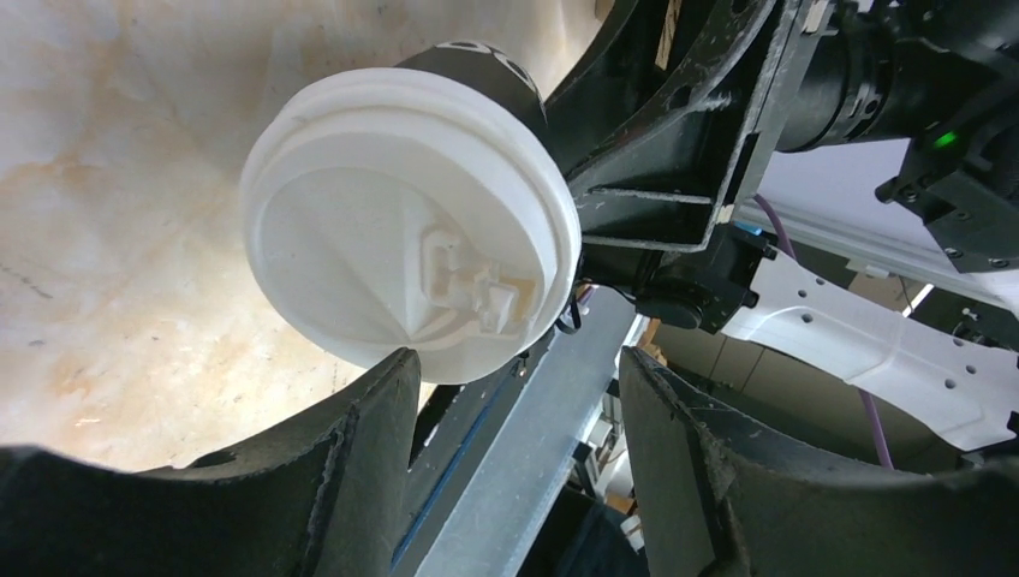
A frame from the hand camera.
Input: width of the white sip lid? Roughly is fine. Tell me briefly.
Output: Around 9cm across.
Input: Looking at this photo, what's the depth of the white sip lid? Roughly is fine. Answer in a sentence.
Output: It's roughly 13cm from the lens.
